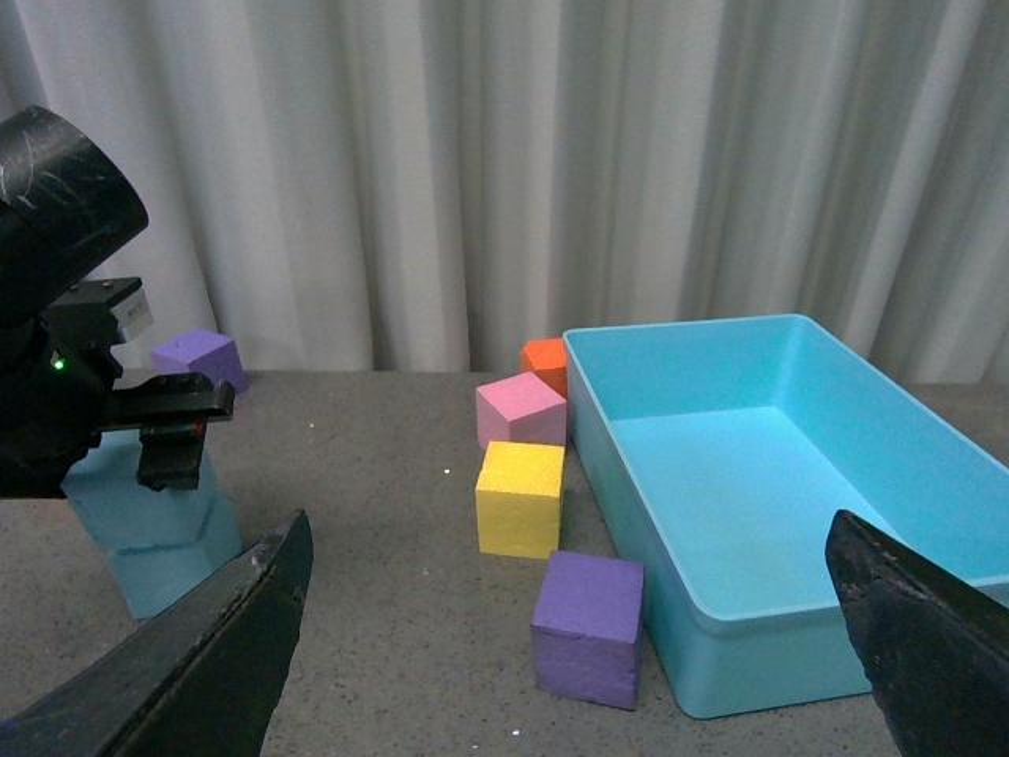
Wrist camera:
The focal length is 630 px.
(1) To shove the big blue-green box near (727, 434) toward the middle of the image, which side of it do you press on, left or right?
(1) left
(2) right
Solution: (2) right
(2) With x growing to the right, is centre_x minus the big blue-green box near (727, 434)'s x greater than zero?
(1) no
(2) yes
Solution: (1) no
